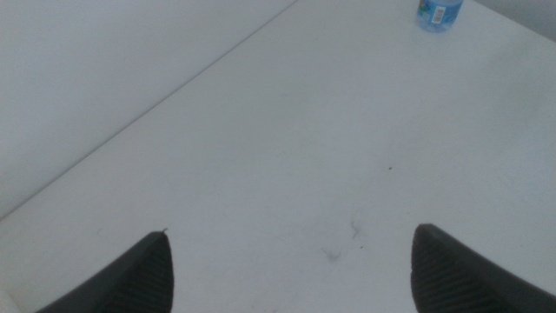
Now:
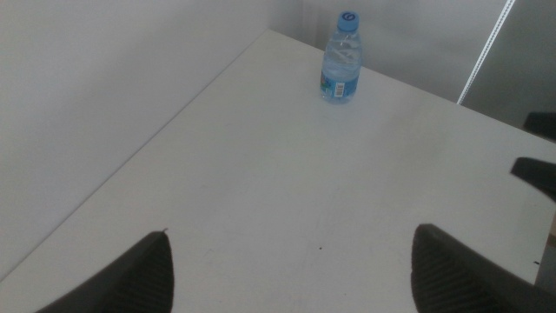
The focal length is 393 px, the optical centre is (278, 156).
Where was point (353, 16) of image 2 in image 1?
out of view
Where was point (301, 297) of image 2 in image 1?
[364, 209]
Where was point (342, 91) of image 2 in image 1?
[441, 17]
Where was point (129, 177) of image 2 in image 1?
[214, 78]
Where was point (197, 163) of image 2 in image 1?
[279, 74]
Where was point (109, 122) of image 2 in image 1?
[204, 16]
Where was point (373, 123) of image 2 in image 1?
[469, 56]
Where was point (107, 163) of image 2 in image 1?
[196, 59]
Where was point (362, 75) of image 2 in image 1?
[466, 4]
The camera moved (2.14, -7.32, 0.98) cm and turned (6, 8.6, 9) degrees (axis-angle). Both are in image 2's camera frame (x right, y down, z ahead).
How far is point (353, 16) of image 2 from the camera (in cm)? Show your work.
Match in image 1: out of view, so can't triangulate
Depth by eye ≈ 58.0 cm
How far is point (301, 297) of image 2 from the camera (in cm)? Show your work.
Match in image 1: (364, 209)
Lens distortion: small
Without the rotation = (364, 209) rotated by (-6, -8.6, -9) degrees = (315, 240)
Disparity in y = 240 - 297 = -57 px
Pixels from centre = 240 - 156 = 84 px
Depth = (focal length · move down - pixels from centre · move ahead) / disparity = (393 · (-7.32) - 84 · 0.98) / (-57) = (-2876.76 - 82.32) / (-57) = -2959.08 / (-57) = 51.9 cm
